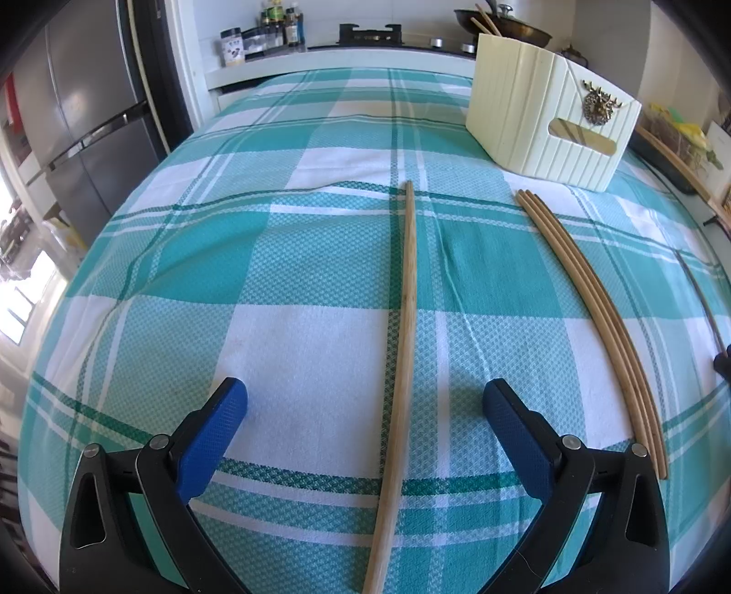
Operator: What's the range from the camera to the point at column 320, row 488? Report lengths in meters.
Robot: About 0.088m.
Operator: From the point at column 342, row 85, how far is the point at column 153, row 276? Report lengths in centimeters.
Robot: Around 45.2cm.
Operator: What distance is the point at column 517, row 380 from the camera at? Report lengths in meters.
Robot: Roughly 0.111m from the viewpoint.
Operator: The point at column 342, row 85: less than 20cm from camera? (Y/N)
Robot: N
